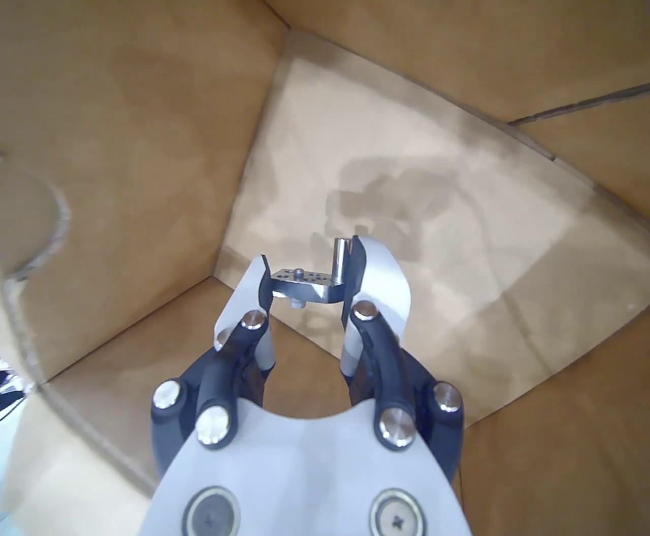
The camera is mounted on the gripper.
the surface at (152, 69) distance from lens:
9.4 cm
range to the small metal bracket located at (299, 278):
11.7 cm
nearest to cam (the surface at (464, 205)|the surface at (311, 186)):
The surface at (464, 205)
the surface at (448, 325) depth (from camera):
18.5 cm
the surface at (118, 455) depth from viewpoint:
12.3 cm
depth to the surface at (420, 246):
17.0 cm
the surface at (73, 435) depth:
12.2 cm
